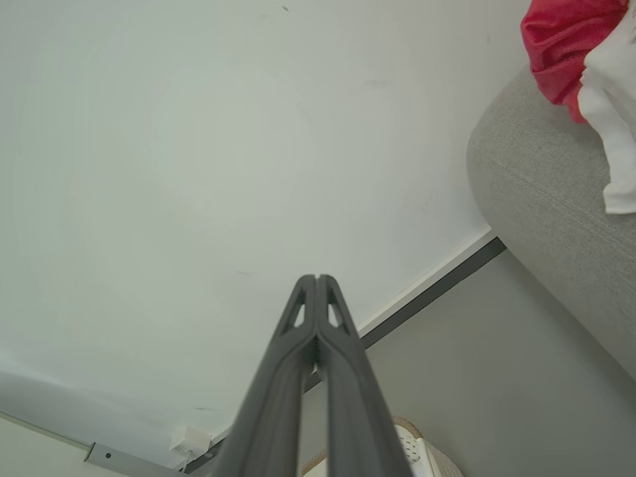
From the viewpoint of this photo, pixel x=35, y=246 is 0.634 m away.
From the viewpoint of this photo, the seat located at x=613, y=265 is 0.213 m away.
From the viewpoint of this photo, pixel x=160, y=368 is 0.814 m away.
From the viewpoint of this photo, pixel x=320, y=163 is 0.575 m away.
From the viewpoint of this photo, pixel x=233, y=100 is 0.522 m away.
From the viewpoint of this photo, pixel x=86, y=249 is 0.641 m away.
